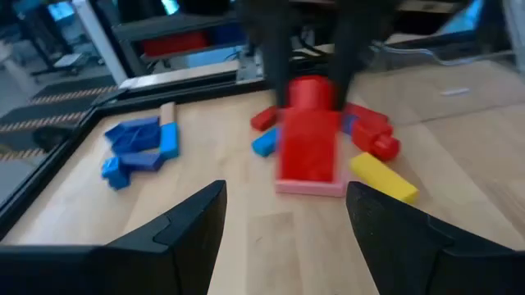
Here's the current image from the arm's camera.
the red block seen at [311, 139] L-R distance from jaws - right 1.3 cm
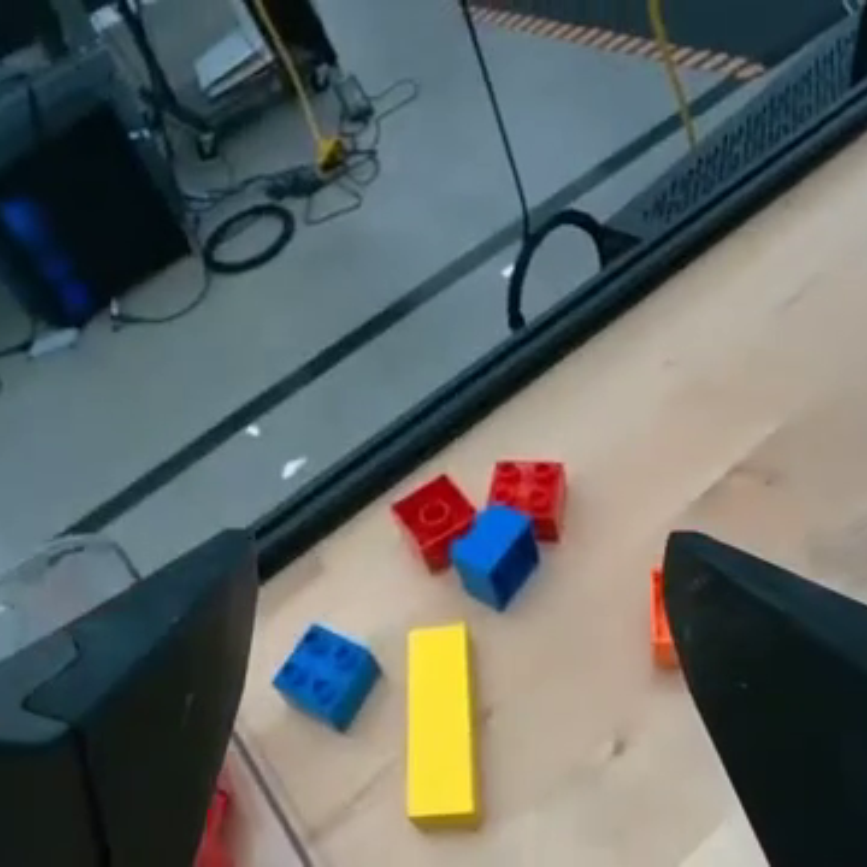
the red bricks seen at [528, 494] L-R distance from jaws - right 5.2 cm
